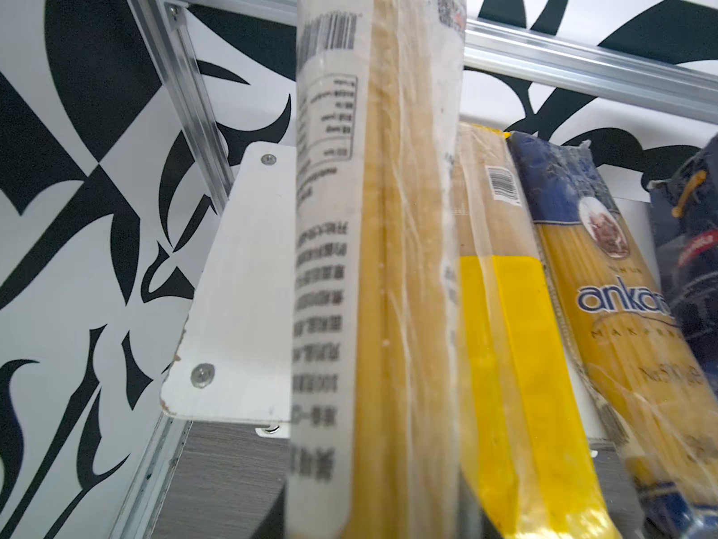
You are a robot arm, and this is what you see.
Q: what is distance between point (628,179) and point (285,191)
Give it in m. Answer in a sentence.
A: Measured point to point, point (628,179) and point (285,191) are 0.503 m apart.
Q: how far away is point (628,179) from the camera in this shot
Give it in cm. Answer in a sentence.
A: Point (628,179) appears at a camera distance of 42.9 cm.
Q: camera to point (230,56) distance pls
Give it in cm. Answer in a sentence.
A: From where the picture was taken, point (230,56) is about 35.9 cm away.
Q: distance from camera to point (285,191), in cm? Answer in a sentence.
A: Point (285,191) is at a depth of 23.2 cm.
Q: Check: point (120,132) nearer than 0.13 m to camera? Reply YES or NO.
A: NO
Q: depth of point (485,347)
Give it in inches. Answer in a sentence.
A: The z-distance from the camera to point (485,347) is 6.3 in.
